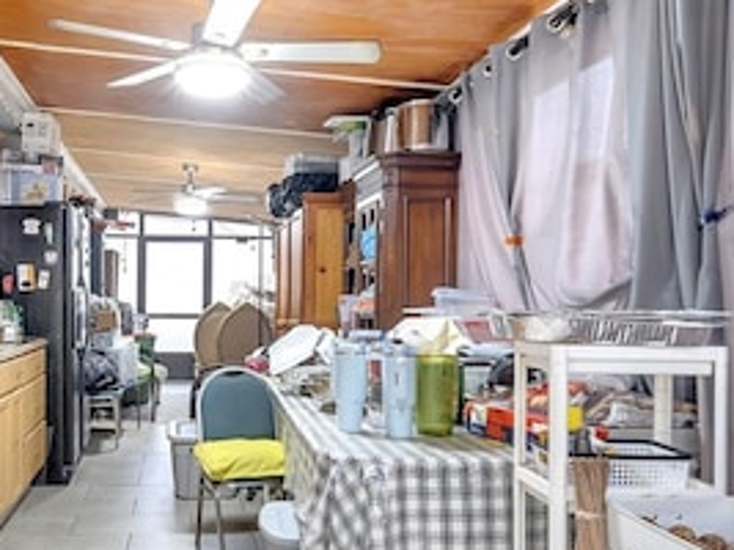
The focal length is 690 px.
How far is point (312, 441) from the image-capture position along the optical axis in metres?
2.05

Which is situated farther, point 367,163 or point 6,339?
point 367,163

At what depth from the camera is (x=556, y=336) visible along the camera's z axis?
172cm

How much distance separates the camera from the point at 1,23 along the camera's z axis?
305 centimetres

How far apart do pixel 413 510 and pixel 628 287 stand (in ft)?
3.99

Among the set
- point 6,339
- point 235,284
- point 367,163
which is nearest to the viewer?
point 6,339

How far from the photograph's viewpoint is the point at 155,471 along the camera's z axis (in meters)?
4.69

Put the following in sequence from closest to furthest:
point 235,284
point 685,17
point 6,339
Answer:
point 685,17, point 6,339, point 235,284

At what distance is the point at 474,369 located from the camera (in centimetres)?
246

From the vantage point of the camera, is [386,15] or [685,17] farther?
[386,15]

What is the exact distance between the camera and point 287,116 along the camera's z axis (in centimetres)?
474

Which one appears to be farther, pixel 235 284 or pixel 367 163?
pixel 235 284

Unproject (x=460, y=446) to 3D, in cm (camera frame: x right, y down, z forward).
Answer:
(24, 49, 206)

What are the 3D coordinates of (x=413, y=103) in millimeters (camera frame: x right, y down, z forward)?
(212, -970, 4109)

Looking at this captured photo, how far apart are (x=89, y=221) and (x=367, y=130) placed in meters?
2.38

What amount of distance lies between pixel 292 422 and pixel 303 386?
64cm

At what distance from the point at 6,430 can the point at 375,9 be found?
268 cm

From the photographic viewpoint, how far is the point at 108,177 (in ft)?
23.6

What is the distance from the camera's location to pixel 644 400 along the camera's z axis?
2207mm

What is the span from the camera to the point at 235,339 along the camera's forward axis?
6.57 meters

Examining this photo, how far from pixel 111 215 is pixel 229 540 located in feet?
19.1

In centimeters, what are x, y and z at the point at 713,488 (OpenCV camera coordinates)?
(71, 46, 169)

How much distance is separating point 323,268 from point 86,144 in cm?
242
